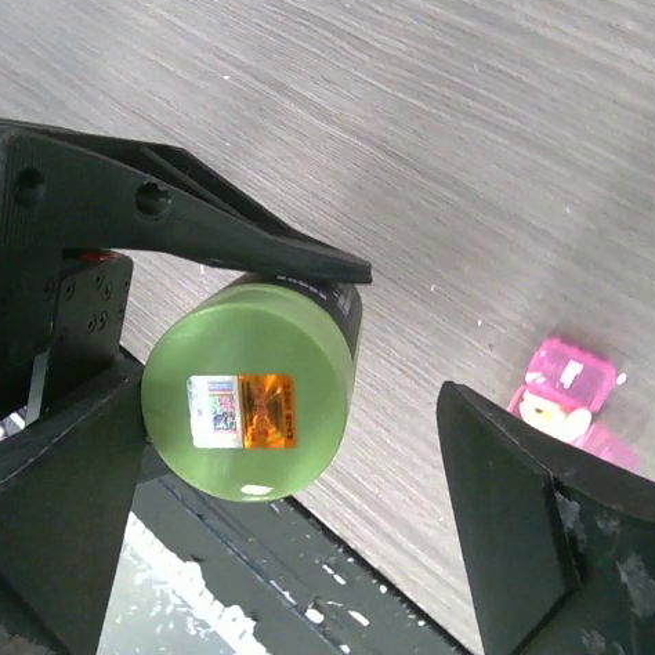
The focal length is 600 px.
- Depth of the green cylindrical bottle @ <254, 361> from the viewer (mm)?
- 134 millimeters
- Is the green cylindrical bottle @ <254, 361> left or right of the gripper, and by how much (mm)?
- Left 7 millimeters
